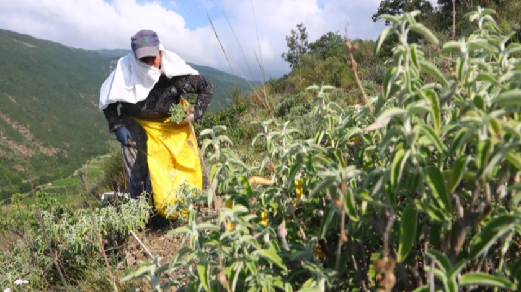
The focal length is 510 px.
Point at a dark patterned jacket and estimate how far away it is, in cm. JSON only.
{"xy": [164, 99], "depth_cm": 383.9}
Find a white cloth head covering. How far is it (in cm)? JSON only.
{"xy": [140, 78], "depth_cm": 374.1}
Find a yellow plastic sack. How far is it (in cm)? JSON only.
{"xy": [170, 160], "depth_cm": 385.3}
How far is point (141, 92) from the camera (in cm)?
371.8
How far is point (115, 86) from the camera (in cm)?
372.4
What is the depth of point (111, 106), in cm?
386.2
